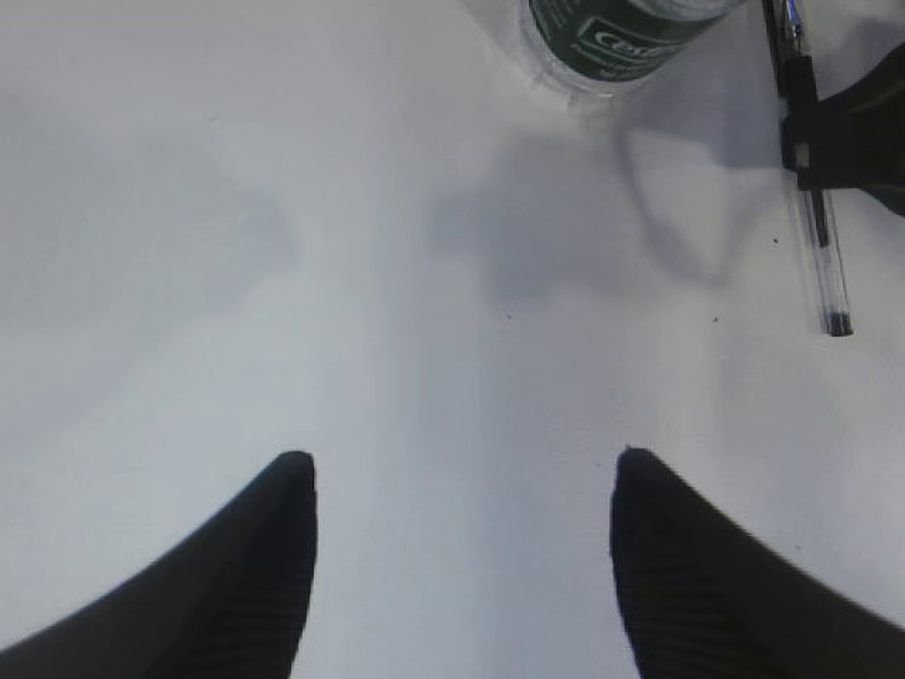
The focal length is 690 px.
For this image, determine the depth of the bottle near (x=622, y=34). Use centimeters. Approx. 20.6 cm
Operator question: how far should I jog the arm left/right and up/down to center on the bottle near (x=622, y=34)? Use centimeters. Right: 4.7 cm, up: 7.6 cm
